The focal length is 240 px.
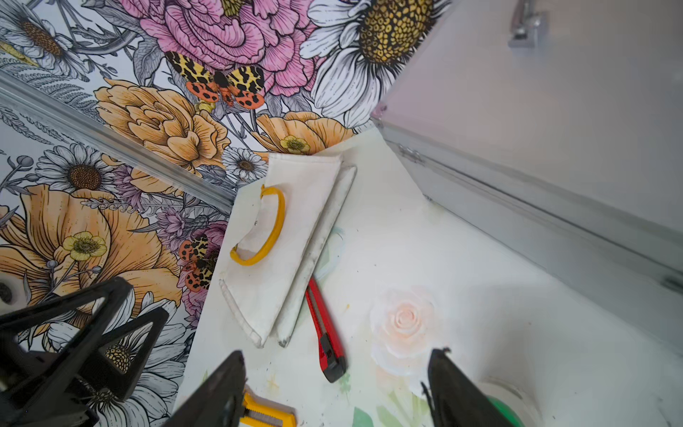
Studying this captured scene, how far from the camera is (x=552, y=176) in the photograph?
0.122 metres

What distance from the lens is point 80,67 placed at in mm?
415

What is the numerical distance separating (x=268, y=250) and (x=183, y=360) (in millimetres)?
411

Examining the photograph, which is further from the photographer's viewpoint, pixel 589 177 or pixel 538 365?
pixel 538 365

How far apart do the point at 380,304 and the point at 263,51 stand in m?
0.386

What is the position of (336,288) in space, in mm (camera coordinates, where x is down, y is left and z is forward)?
(95, -2, 371)

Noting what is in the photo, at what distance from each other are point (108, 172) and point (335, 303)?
62.1 centimetres

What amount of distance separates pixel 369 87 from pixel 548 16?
27.5 centimetres

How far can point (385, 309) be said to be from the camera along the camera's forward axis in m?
0.312

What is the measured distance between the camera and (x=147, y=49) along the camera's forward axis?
378 mm

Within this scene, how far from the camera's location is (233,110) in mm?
471

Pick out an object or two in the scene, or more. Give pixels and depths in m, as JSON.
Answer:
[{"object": "red knife", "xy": [324, 328], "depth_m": 0.355}, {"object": "pouch", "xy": [295, 221], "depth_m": 0.475}]

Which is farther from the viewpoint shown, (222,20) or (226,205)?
(226,205)

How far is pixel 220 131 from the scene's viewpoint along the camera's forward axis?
0.527 meters

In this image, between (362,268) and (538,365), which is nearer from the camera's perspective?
(538,365)

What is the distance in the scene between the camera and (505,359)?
0.737ft

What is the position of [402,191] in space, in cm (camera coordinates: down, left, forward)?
(-4.4, -10.2, 36.2)

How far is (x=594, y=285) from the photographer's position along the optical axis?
0.170 meters
